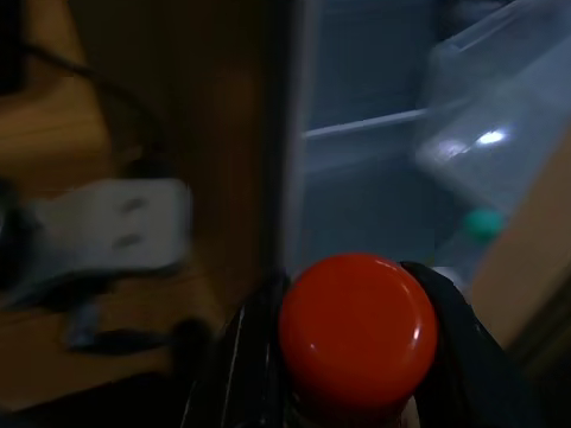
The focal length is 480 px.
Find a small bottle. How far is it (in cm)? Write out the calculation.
Pixel: (357, 331)
Edges: (289, 372), (426, 372)
Apparent size = 426 - 289 = 137 px
Actual size ≈ 2.1 cm
Distance from the camera = focal length * actual size / apparent size = 480 * 2.1 / 137 = 7.4 cm
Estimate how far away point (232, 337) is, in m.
0.081
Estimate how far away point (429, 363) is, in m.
0.076
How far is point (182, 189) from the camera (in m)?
0.290
